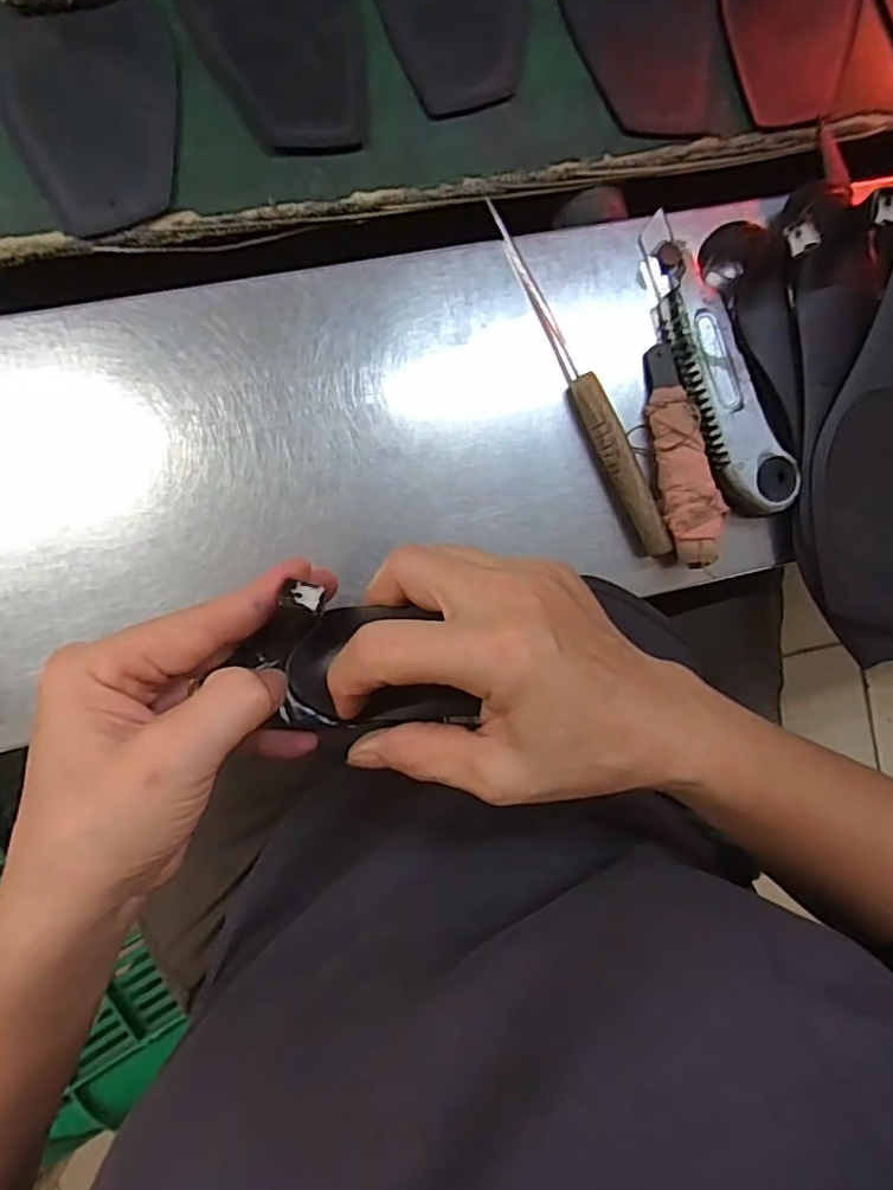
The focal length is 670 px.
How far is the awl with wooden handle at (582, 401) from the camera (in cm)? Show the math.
Opposite edges: (494, 206), (645, 556)
True size across the view ~ 19.8 cm
Apparent size = sqrt((645 - 494)**2 + (556 - 206)**2) = 381 px
Depth = focal length * true size / apparent size = 670 * 19.8 / 381 = 34.8 cm
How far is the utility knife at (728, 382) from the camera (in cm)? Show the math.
Opposite edges: (644, 229), (777, 514)
True size across the view ~ 16.7 cm
Apparent size = sqrt((777 - 644)**2 + (514 - 229)**2) = 315 px
Depth = focal length * true size / apparent size = 670 * 16.7 / 315 = 35.5 cm
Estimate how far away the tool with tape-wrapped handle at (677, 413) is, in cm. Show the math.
Opposite edges: (639, 239), (707, 566)
True size across the view ~ 17.7 cm
Apparent size = sqrt((707 - 639)**2 + (566 - 239)**2) = 334 px
Depth = focal length * true size / apparent size = 670 * 17.7 / 334 = 35.5 cm
